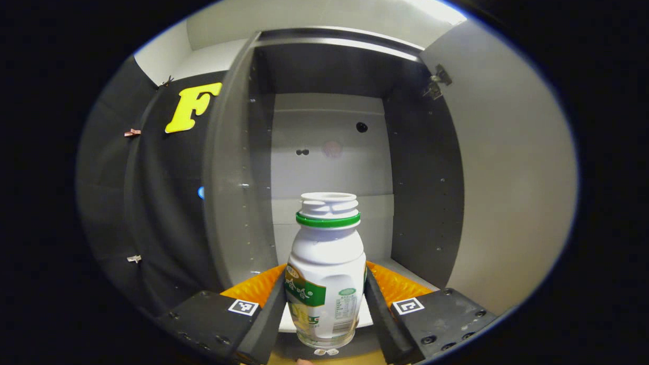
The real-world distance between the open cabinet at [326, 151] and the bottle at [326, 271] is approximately 42.9 cm.
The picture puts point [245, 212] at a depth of 23.8 cm.
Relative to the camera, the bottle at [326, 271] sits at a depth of 8.2 cm.
